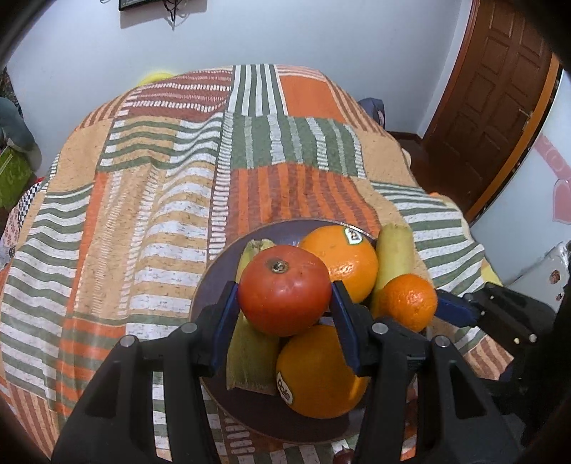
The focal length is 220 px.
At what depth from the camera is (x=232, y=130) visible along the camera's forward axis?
0.291m

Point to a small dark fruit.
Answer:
(343, 455)

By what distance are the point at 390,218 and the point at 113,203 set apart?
33.1cm

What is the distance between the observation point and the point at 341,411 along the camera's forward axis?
0.302ft

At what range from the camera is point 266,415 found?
0.112 meters

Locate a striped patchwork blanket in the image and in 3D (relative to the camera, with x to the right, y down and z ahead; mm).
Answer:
[150, 186], at (-165, -53, 226)

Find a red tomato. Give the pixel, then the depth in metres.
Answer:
[284,290], 0.097 metres

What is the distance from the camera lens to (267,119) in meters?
0.314

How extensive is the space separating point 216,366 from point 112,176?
0.921 feet

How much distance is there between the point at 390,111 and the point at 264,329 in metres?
1.864

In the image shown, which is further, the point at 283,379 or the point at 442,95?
the point at 442,95

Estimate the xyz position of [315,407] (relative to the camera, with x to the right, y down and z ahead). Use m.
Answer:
(0.016, 0.097, 0.090)

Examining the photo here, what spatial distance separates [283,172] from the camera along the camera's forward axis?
9.88 inches

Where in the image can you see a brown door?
(500, 89)

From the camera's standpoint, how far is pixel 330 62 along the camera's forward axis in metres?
0.989

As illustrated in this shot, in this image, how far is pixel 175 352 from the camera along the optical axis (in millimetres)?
59

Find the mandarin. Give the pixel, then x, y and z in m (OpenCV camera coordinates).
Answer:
(409,302), at (0.069, 0.040, 0.104)

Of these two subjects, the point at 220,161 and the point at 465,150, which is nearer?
the point at 220,161

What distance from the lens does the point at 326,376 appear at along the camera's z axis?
97 millimetres

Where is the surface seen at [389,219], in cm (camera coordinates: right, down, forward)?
(12.2, -1.3, 23.9)

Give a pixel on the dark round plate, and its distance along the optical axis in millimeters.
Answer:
(214, 271), 172 millimeters

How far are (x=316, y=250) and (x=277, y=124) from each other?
23.8 centimetres

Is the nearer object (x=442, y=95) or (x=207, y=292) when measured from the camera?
(x=207, y=292)
